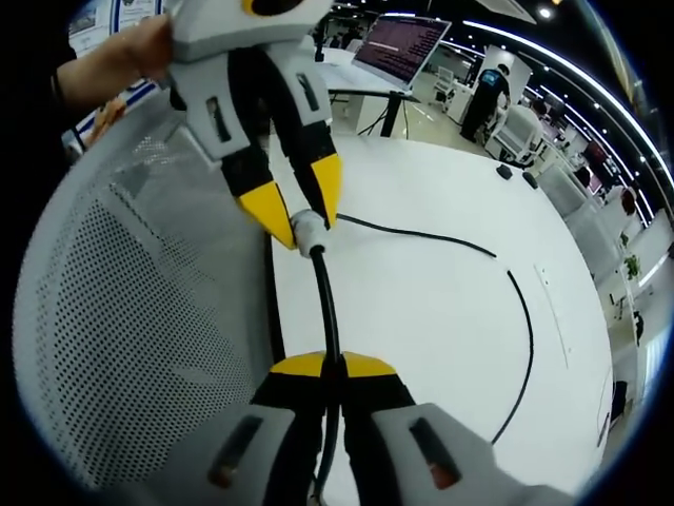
Farther one, pixel [220, 99] or pixel [293, 193]? Return JSON.
Answer:
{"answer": "pixel [293, 193]"}
Distance from pixel [369, 210] to pixel [421, 201], in centimetres? Return JSON.
Answer:
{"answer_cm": 12.2}
For the log: distance between pixel [501, 381] and pixel [293, 193], in centimetres? Return JSON.
Answer:
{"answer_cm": 46.2}
how far apart pixel [220, 99] and pixel [409, 346]
In centimetres, please. Return JSON.
Answer:
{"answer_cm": 29.6}
What margin of depth does pixel [472, 214] have over pixel [409, 346], in centimetres? Return JSON.
Answer:
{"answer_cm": 16.8}
Give the depth of pixel [369, 210] relative to the camera. In centimetres, please. Return JSON.
Answer:
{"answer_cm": 36.8}
Quick sanity check: pixel [421, 201] more than 20cm out from the camera? Return JSON.
Answer:
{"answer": true}
